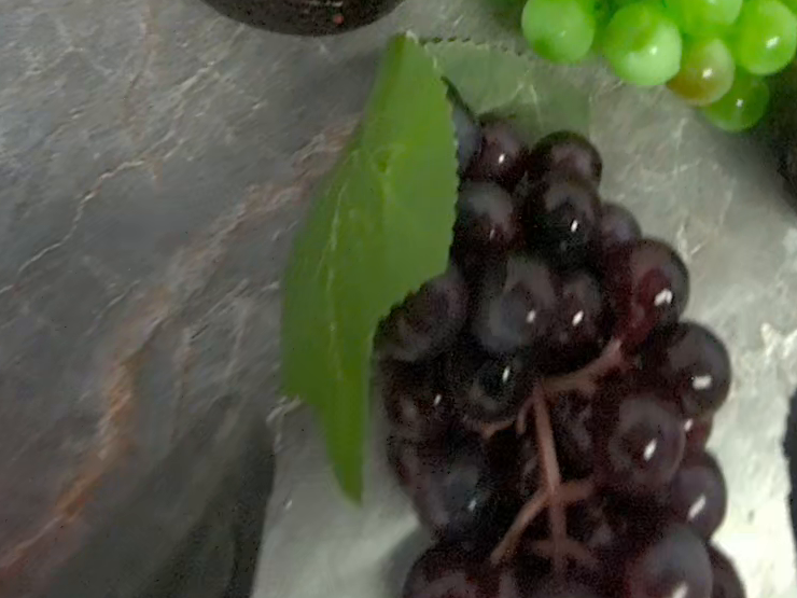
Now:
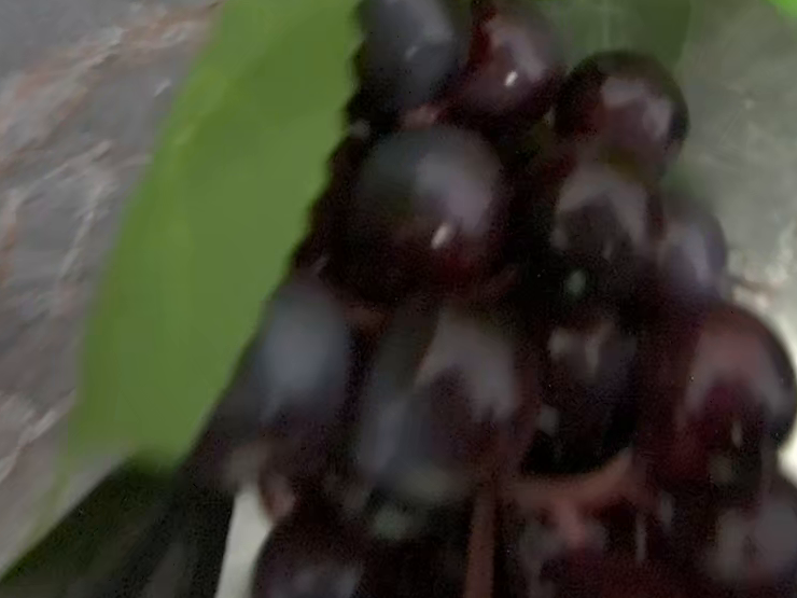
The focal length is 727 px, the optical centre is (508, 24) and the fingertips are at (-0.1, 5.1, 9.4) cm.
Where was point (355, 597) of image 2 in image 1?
[479, 479]
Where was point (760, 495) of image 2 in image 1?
[685, 330]
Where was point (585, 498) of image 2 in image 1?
[593, 373]
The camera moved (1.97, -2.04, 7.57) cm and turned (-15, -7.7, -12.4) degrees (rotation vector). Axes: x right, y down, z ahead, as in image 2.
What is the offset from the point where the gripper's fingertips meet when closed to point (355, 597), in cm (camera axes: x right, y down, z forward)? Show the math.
In image 1: (479, 479)
Lens distortion: small
Without the rotation = (479, 479) rotated by (15, 7.7, 12.4) degrees = (508, 242)
Disparity in y = 242 - 597 = -355 px
Pixels from centre = 242 - 24 = 218 px
Depth = (focal length · move down - pixels from centre · move ahead) / disparity = (727 · (-2.04) - 218 · 7.57) / (-355) = (-1483.08 - 1650.26) / (-355) = -3133.34 / (-355) = 8.8 cm
Right of the camera ≈ -1.9 cm
Down from the camera ≈ 6.5 cm
Offset = (right, down, depth) - fingertips = (-1.9, 6.5, 8.8) - (-0.1, 5.1, 9.4) = (-1.8, 1.4, -0.6) cm
Between the fingers? maybe
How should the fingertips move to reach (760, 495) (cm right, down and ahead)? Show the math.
In image 1: (685, 330)
Lens distortion: small
Without the rotation = (685, 330) rotated by (15, 7.7, 12.4) degrees = (726, 171)
Disparity in y = 171 - 495 = -324 px
Pixels from centre = 171 - 24 = 147 px
Depth = (focal length · move down - pixels from centre · move ahead) / disparity = (727 · (-2.04) - 147 · 7.57) / (-324) = (-1483.08 - 1112.79) / (-324) = -2595.87 / (-324) = 8.0 cm
Right of the camera ≈ 2.8 cm
Down from the camera ≈ 4.8 cm
Offset = (right, down, depth) - fingertips = (2.8, 4.8, 8.0) - (-0.1, 5.1, 9.4) = (2.9, -0.3, -1.4) cm
Between the fingers? maybe
